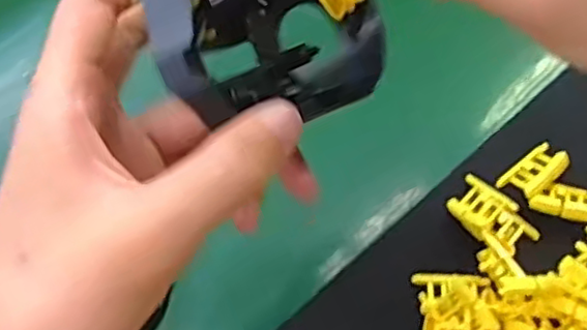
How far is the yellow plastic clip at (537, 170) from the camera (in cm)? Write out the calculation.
Opposite edges: (497, 187), (549, 144)
Actual size ≈ 4.3 cm
Apparent size = √((549 − 497)² + (187 − 144)²) = 67 px
Focal length ≈ 680 px
Depth = focal length × actual size ÷ apparent size = 680 × 4.3 ÷ 67 = 43.6 cm
